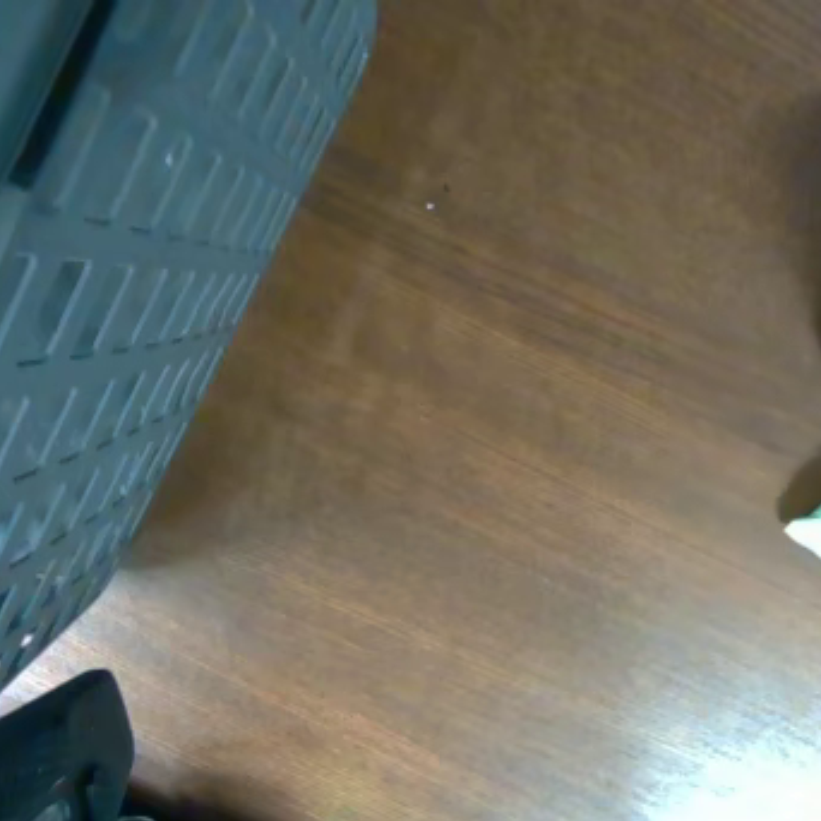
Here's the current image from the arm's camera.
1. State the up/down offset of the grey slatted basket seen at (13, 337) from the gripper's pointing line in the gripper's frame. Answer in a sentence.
For the arm to point straight at the grey slatted basket seen at (13, 337), its up/down shift in the gripper's own frame is 1.6 cm up.
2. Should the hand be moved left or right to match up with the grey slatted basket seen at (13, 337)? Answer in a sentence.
To grasp the grey slatted basket seen at (13, 337), the jaws have to slide left.
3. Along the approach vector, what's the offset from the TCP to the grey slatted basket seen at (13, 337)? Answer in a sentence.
The forward offset of the grey slatted basket seen at (13, 337) from the gripper's fingertips along the approach axis is 9.2 cm.
